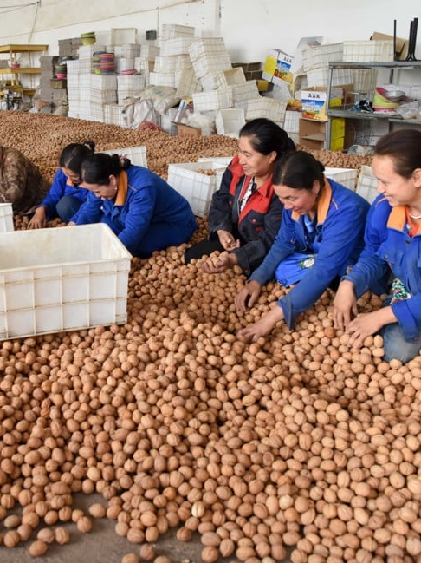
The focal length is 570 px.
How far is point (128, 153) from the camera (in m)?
4.31
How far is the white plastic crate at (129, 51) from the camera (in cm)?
865.6
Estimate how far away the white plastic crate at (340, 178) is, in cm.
344.5
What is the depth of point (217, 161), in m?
4.12
